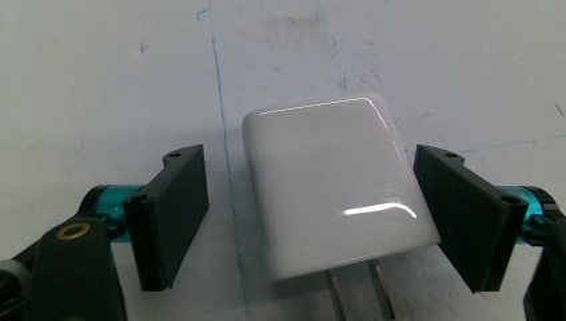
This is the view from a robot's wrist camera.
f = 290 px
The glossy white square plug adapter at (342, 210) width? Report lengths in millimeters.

~44mm.

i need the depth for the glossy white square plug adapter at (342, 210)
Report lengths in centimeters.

~7.6cm.

